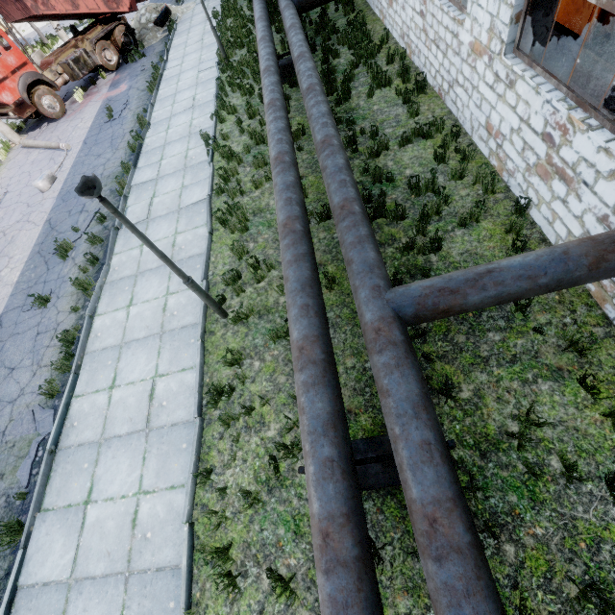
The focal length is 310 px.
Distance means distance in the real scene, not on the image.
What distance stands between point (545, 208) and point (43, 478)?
32.7 feet

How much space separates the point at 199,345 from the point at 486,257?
5.56 meters

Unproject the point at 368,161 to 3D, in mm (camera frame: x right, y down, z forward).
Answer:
(1498, -3575, 7551)

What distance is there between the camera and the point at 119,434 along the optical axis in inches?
224

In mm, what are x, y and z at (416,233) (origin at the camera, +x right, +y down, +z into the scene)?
(2131, -1436, 6008)

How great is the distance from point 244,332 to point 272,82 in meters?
6.90

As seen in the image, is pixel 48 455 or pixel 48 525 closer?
pixel 48 525

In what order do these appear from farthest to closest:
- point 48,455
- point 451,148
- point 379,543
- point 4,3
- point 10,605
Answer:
point 4,3
point 451,148
point 48,455
point 10,605
point 379,543

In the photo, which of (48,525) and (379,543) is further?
(48,525)

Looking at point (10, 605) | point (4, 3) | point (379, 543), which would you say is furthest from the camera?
point (4, 3)

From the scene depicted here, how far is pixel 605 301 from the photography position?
4.41m

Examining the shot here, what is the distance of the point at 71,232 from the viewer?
981 centimetres

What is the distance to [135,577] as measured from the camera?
445cm

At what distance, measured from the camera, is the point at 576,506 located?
140 inches

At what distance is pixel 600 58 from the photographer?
654 cm

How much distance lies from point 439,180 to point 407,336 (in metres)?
4.42

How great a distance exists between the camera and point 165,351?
636cm

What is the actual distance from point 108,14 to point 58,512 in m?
23.9

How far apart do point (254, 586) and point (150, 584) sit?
1.59 m

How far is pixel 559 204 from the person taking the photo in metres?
4.80

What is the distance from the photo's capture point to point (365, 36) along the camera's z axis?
10578 millimetres

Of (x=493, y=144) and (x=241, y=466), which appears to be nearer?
(x=241, y=466)

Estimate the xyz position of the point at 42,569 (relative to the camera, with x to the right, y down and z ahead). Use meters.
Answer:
(-4.16, 4.11, 4.83)
